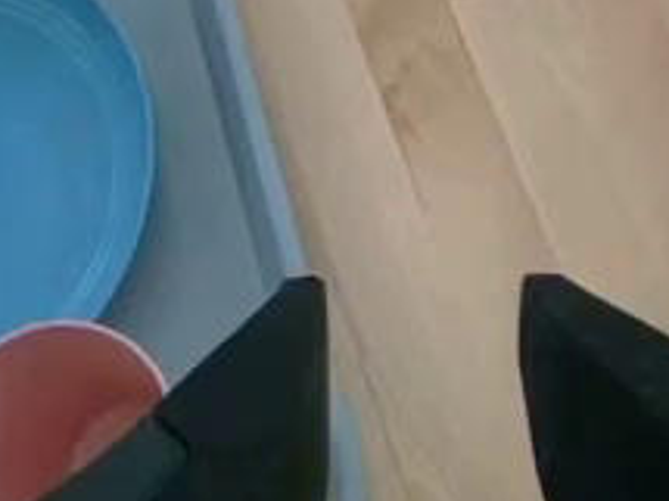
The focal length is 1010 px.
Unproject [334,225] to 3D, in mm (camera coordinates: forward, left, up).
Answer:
(465, 0, 12)

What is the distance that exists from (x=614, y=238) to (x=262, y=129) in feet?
0.545

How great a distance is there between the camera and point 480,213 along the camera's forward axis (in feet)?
1.517

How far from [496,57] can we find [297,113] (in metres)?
0.101

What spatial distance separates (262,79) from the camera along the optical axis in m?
0.488

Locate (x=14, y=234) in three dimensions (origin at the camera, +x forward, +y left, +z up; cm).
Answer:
(46.3, 14.7, 0.8)

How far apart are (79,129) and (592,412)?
422 millimetres

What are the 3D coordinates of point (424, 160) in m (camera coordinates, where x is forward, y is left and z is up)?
(0.471, -0.042, 0.043)

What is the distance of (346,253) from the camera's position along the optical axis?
460 millimetres

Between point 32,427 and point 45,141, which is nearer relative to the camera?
point 32,427

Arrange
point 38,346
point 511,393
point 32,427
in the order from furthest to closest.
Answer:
point 511,393
point 32,427
point 38,346

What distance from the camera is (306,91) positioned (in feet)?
1.591

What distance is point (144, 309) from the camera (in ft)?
1.489

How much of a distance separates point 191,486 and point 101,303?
0.384 metres

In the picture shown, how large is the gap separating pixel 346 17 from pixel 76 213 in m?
0.163

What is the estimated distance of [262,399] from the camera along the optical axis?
0.079m

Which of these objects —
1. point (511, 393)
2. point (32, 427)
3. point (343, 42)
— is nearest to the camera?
point (32, 427)

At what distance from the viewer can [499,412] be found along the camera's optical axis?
0.437m

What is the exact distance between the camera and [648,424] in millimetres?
74

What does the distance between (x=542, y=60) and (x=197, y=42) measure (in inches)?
6.66

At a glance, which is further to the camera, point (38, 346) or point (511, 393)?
point (511, 393)

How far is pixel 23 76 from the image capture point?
48.5cm

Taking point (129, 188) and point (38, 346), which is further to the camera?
point (129, 188)
